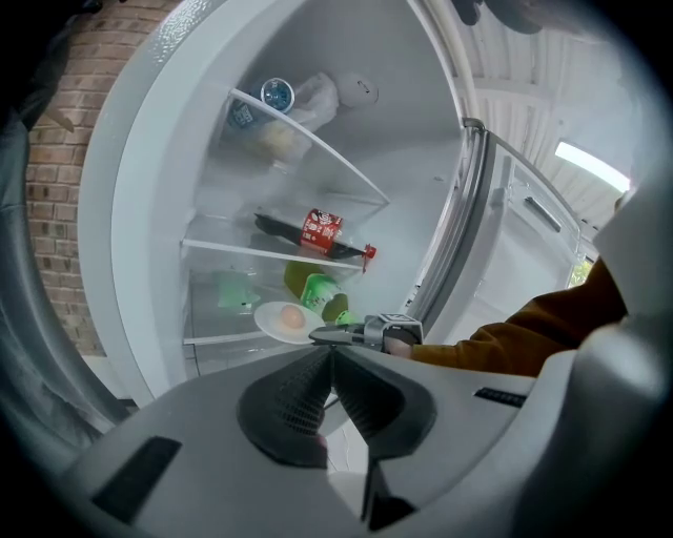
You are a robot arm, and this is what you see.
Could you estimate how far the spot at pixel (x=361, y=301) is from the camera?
approximately 0.446 m

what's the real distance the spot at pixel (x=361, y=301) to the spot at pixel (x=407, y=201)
approximately 0.300 m

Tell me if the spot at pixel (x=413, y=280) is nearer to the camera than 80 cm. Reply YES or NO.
YES

